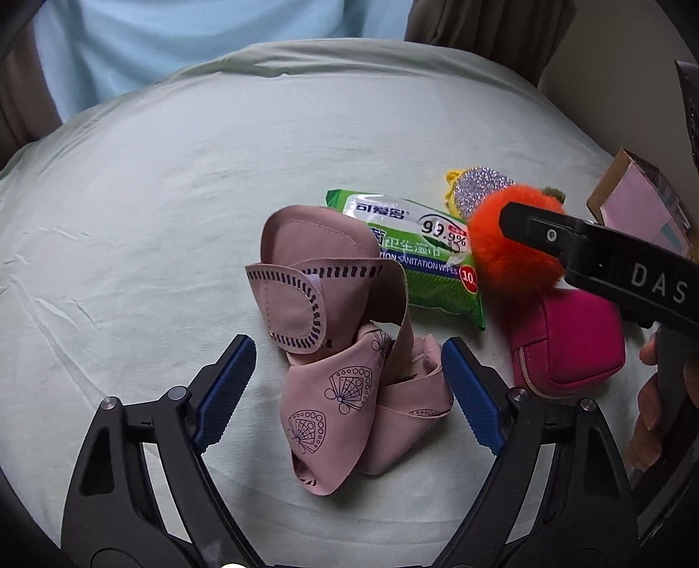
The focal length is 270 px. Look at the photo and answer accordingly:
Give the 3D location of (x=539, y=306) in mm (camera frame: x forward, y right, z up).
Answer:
(125, 110, -17)

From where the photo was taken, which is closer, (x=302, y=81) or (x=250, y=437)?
(x=250, y=437)

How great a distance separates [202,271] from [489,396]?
141mm

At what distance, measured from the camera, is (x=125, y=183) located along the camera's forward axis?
15.6 cm

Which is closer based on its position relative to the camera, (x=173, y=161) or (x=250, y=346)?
(x=250, y=346)

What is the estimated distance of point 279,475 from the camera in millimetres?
89

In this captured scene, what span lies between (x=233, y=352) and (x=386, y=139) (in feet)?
0.65

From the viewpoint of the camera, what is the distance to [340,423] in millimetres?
82

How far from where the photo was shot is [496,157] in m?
0.21

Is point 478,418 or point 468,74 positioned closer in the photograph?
point 478,418

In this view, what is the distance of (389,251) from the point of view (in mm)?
130

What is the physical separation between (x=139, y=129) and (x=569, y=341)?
44.2 cm

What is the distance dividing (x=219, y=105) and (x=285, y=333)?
282mm

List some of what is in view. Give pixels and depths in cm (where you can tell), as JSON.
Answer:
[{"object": "bed", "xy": [175, 184], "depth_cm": 15.8}, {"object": "pink fabric slippers", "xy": [350, 350], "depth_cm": 8.8}, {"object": "green wipes pack", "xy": [420, 258]}]

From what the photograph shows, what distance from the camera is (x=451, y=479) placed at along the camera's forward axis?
94 mm

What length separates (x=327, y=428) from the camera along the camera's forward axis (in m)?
0.08

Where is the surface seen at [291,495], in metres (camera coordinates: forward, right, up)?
(0.085, -0.024, -0.095)

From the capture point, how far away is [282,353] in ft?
0.38
